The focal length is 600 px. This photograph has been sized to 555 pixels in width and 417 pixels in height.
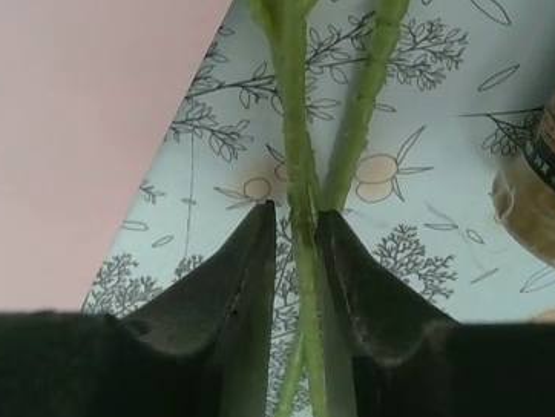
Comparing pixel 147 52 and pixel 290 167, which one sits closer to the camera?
pixel 147 52

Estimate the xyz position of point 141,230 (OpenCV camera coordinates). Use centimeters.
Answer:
(-3.4, 0.5, 15.5)

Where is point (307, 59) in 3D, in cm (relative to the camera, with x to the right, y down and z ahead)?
(0.7, -3.3, 13.1)

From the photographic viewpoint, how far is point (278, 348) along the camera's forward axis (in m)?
0.19

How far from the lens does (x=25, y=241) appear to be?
15.2 centimetres

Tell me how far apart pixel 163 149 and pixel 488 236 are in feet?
0.31

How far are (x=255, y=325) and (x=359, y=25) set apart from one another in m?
0.07

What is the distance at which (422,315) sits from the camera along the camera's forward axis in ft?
0.27

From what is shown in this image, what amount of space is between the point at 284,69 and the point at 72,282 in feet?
0.26

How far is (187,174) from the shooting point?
14.6cm

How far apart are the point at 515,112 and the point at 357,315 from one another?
89 mm

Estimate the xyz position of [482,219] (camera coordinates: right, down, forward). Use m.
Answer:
(0.057, 0.003, 0.167)

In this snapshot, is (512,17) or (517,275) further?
(517,275)

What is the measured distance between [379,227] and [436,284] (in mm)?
31

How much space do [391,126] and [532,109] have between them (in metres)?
0.04

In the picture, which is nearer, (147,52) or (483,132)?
(147,52)

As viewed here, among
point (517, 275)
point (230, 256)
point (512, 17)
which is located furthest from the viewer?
point (517, 275)

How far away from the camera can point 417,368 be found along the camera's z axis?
0.134ft

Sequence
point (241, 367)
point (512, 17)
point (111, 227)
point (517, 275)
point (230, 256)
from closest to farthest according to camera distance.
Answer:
point (241, 367)
point (230, 256)
point (512, 17)
point (111, 227)
point (517, 275)

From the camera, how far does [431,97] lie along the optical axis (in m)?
0.14

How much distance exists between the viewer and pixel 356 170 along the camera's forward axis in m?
0.15

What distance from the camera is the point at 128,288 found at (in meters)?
0.17

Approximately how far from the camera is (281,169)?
14.8 cm
